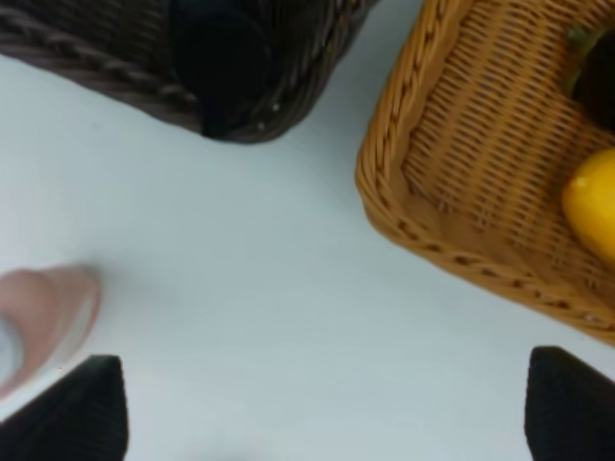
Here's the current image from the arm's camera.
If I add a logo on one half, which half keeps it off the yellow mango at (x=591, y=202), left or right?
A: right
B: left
B: left
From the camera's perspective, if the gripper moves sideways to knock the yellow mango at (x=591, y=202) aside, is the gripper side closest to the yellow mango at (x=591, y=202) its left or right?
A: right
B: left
A: right
